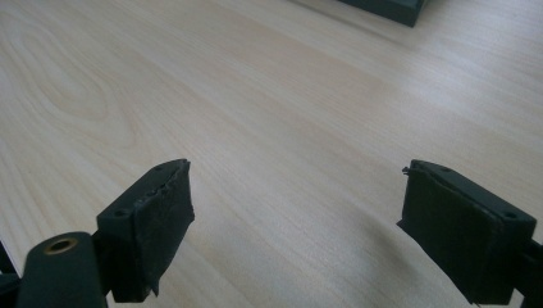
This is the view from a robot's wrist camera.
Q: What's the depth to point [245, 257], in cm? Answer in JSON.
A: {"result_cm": 11.0}
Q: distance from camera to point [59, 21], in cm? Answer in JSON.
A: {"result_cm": 22.0}
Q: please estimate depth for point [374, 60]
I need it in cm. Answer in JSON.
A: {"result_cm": 18.0}
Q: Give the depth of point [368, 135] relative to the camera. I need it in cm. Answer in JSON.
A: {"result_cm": 14.5}
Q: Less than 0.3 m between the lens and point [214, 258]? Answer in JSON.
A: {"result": true}
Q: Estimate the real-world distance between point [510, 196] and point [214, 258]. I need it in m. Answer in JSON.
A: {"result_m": 0.132}
